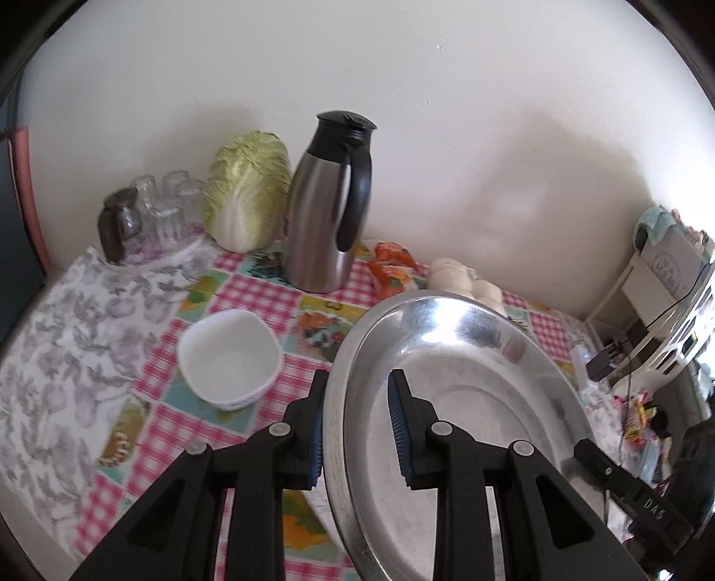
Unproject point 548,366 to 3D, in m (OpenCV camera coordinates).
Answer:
(0.156, 0.048, 0.180)

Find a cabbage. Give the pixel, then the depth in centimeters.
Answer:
(246, 188), 34.7 centimeters

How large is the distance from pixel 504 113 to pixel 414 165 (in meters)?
0.217

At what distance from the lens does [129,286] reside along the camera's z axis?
344 millimetres

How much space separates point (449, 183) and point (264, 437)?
1.781ft

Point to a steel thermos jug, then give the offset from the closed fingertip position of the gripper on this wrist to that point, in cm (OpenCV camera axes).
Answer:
(326,205), offset (-3.9, -17.0, 21.6)

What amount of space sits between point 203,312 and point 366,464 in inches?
13.30

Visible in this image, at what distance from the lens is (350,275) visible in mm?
474

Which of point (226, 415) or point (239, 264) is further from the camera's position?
point (239, 264)

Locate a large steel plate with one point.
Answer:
(469, 367)

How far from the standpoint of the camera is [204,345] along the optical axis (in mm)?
285

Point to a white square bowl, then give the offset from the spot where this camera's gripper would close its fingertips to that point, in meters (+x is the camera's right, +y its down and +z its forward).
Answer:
(229, 358), offset (-0.160, 0.030, 0.184)

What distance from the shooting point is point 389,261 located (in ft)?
1.601

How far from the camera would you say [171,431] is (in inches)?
9.21

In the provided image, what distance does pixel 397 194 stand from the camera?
514 mm

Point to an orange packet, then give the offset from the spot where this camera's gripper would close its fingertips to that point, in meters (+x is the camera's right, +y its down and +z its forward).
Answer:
(393, 269), offset (0.062, -0.099, 0.328)

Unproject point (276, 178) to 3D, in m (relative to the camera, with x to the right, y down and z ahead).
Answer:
(-0.118, -0.191, 0.364)

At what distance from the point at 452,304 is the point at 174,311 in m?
0.374

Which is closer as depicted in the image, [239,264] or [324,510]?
[324,510]

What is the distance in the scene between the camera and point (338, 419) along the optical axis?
0.092 metres

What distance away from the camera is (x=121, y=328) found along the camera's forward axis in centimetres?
29.2

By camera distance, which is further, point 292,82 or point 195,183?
point 195,183
